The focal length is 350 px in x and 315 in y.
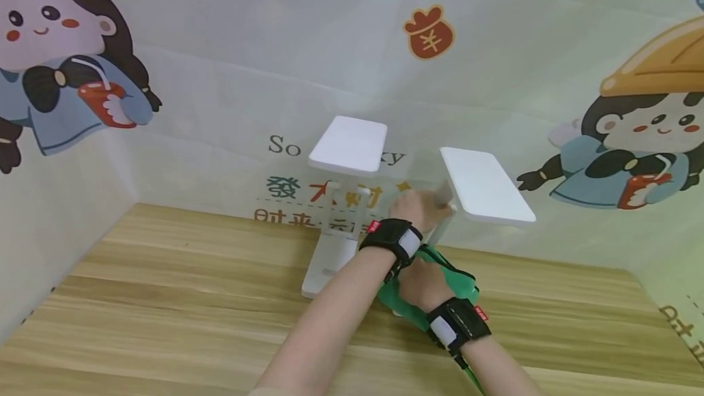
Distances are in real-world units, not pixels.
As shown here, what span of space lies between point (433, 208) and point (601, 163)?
27.4 centimetres

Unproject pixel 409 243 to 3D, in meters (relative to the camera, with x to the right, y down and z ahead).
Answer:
(0.067, 0.059, 0.420)

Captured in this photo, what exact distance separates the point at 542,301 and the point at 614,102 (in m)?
0.388

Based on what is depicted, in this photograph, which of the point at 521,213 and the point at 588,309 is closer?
the point at 521,213

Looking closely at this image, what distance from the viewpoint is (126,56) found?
1.560 ft

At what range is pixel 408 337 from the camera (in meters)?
0.536

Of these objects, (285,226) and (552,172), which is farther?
(285,226)

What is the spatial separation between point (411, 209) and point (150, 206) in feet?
1.698

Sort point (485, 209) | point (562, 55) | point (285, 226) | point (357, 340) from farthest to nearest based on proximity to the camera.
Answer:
point (285, 226), point (357, 340), point (562, 55), point (485, 209)

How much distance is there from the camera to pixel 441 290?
472 millimetres

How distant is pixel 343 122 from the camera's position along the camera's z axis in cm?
44.4

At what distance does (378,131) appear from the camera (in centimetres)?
43.2

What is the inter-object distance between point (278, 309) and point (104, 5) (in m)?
0.519

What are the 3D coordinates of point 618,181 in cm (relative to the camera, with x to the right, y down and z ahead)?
(42.1, -2.9, 56.4)

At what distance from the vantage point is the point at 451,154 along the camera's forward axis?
432 mm

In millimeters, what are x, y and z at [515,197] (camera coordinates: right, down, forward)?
(170, -1, 369)

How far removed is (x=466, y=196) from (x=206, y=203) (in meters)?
0.507

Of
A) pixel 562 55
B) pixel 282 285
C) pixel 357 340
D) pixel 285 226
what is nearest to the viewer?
pixel 562 55

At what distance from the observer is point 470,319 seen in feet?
1.411

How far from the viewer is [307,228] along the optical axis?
0.700 metres

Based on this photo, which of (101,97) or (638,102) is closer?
(638,102)

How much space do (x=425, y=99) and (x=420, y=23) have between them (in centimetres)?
10.9

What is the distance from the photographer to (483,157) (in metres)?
0.436
